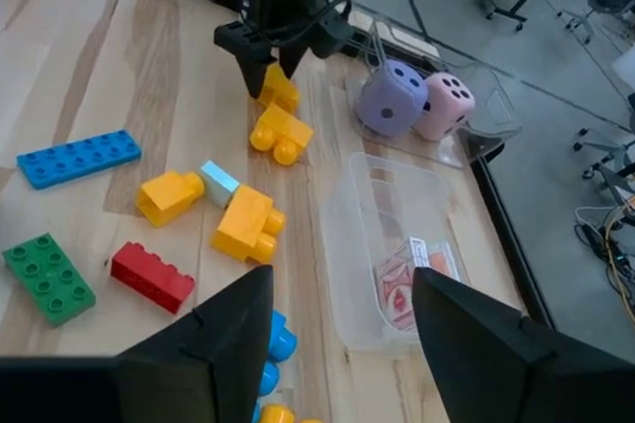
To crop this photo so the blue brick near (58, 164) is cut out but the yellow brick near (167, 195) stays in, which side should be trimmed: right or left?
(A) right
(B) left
(B) left
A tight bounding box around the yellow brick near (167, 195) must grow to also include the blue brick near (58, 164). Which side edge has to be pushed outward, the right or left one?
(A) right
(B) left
(B) left
